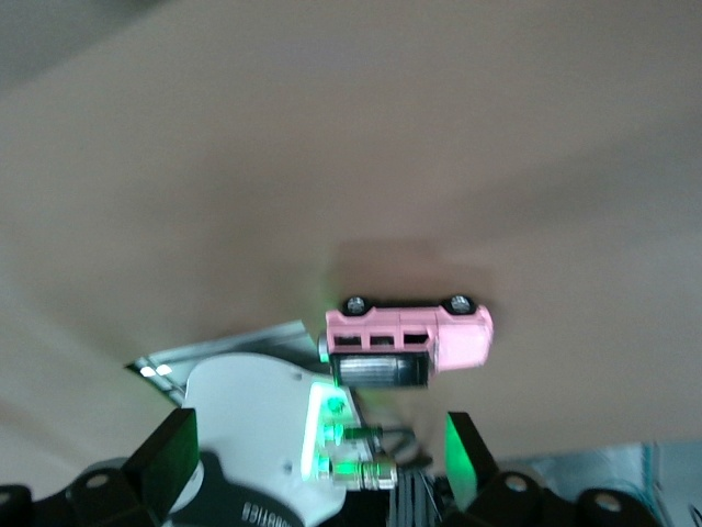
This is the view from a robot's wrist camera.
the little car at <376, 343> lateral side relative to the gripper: right
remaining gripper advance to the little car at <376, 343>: 149 millimetres
